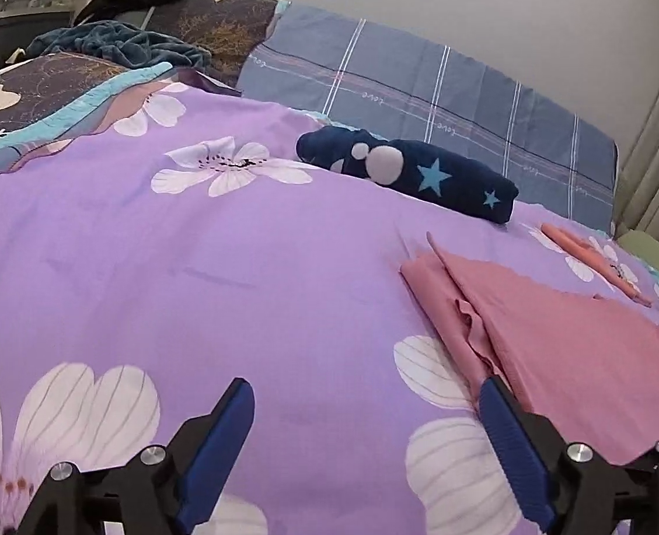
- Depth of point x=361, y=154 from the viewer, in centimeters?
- roughly 56.4 cm
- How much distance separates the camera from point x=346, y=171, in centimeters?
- roughly 58.1 cm
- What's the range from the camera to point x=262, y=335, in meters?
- roughly 0.208 m
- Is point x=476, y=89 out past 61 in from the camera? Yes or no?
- no
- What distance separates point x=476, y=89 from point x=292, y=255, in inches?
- roughly 44.3 in
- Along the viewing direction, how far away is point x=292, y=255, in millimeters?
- roughly 289 mm
